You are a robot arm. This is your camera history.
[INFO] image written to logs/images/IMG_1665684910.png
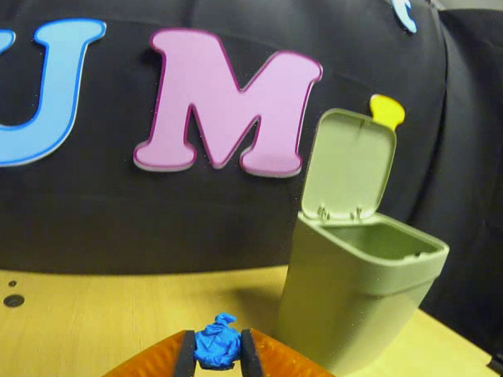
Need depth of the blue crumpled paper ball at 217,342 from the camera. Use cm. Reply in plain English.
It's 11.1 centimeters away.
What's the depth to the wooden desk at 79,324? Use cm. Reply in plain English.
36.2 centimeters.
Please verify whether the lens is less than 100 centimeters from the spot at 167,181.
Yes.
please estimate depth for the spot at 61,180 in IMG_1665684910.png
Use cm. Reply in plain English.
39.7 centimeters from the camera.
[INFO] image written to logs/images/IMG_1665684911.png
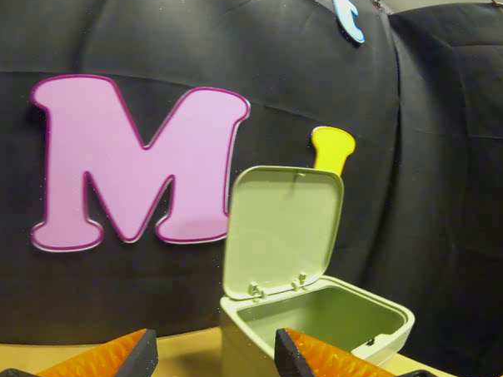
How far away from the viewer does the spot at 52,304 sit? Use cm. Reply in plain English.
Maybe 32.8 centimeters.
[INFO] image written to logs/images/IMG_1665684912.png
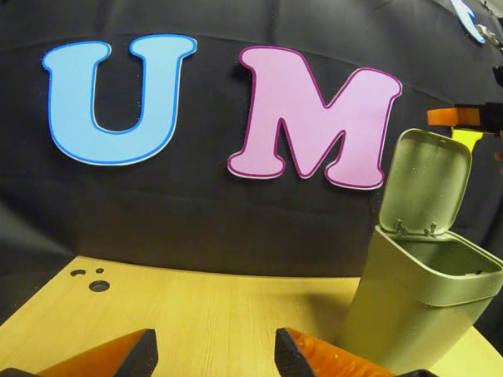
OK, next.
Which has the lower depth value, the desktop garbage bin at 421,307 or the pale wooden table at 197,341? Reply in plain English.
Looks like the desktop garbage bin.
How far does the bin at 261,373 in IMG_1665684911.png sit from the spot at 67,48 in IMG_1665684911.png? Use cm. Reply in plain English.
The distance is about 54.1 centimeters.
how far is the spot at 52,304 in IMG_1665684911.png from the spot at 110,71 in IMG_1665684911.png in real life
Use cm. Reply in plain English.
That's roughly 45.7 centimeters.
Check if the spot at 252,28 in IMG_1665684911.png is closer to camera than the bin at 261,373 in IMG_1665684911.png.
No.
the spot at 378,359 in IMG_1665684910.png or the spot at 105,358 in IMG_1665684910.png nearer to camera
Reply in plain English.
The nearer one is the spot at 105,358 in IMG_1665684910.png.
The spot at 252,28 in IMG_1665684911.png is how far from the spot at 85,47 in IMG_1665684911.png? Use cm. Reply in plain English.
Around 31.2 centimeters.
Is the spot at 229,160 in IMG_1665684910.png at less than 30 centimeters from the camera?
No.
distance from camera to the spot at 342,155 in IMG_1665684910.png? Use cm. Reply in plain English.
About 42.3 centimeters from the camera.
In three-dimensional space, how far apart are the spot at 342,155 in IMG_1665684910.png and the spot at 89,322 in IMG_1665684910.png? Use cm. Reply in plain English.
I'd say 57.3 centimeters.
